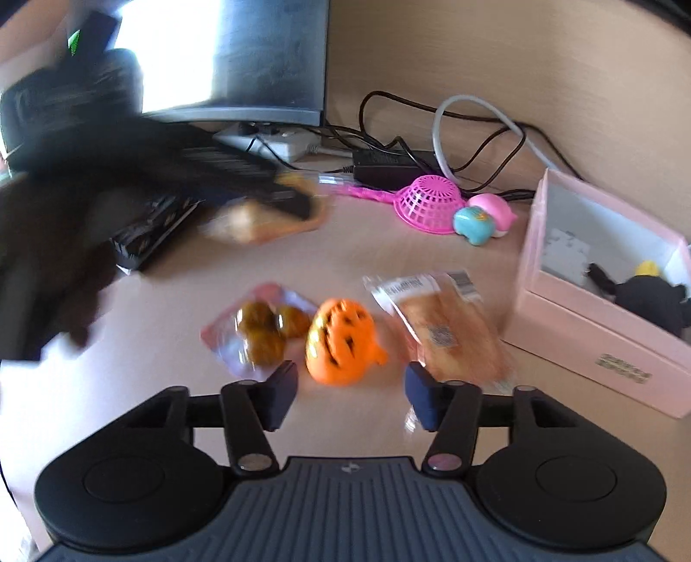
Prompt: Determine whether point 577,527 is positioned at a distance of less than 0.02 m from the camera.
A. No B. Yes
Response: A. No

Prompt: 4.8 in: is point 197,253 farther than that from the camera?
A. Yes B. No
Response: A. Yes

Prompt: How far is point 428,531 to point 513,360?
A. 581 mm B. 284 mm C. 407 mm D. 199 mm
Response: D. 199 mm

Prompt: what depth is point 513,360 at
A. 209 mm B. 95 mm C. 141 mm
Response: A. 209 mm

